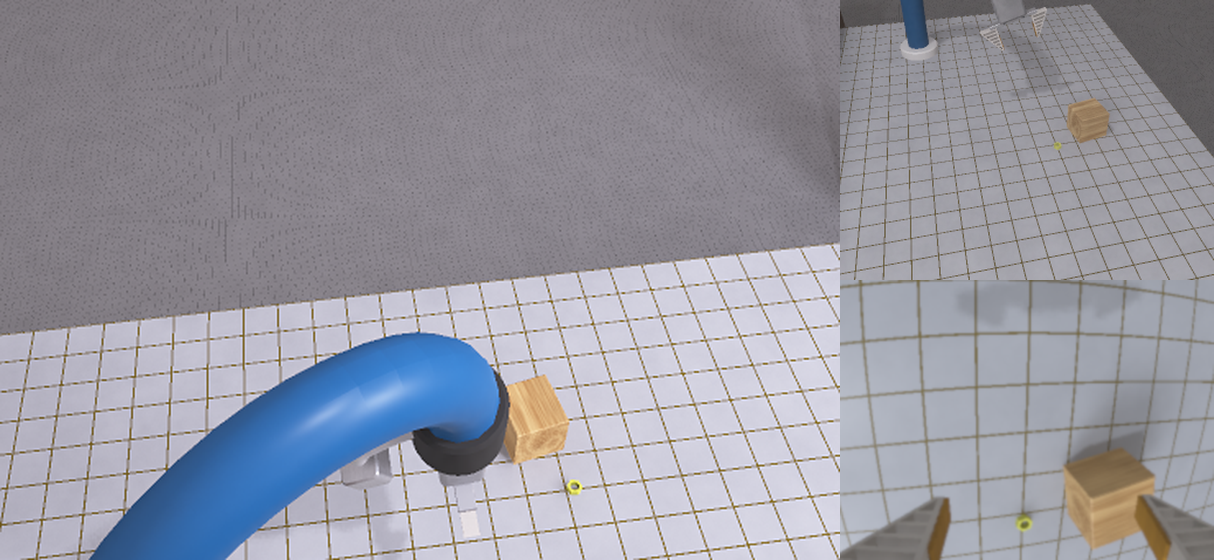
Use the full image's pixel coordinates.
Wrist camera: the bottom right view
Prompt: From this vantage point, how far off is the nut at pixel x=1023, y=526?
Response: About 12.0 inches.

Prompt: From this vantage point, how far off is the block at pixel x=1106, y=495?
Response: About 9.9 inches.

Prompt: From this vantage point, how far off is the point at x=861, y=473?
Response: About 9.7 inches.

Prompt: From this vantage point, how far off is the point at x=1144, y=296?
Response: About 10.4 inches.

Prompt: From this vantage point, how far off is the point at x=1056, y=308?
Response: About 9.8 inches.

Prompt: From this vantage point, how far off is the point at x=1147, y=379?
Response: About 11.5 inches.

